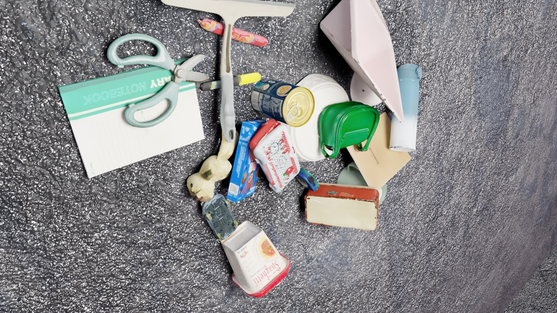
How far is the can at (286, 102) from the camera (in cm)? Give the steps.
Edges: (251, 91), (313, 112)
Actual span across the line of sight ≈ 12.4 cm
Span in pixels = √((313 − 251)² + (112 − 91)²) = 65 px
Focal length ≈ 400 px
Distance from the camera = focal length × actual span / span in pixels = 400 × 12.4 / 65 = 76.3 cm
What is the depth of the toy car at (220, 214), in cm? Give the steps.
Edges: (207, 200), (229, 236)
Actual span across the line of sight ≈ 8.4 cm
Span in pixels = √((229 − 207)² + (236 − 200)²) = 42 px
Distance from the camera = focal length × actual span / span in pixels = 400 × 8.4 / 42 = 80.0 cm
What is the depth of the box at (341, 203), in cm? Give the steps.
Edges: (304, 201), (378, 209)
Actual span across the line of sight ≈ 17.4 cm
Span in pixels = √((378 − 304)² + (209 − 201)²) = 74 px
Distance from the camera = focal length × actual span / span in pixels = 400 × 17.4 / 74 = 94.1 cm
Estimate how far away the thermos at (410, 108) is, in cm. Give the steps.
Edges: (409, 63), (401, 151)
Actual span across the line of sight ≈ 22.4 cm
Span in pixels = √((409 − 401)² + (151 − 63)²) = 88 px
Distance from the camera = focal length × actual span / span in pixels = 400 × 22.4 / 88 = 101.8 cm
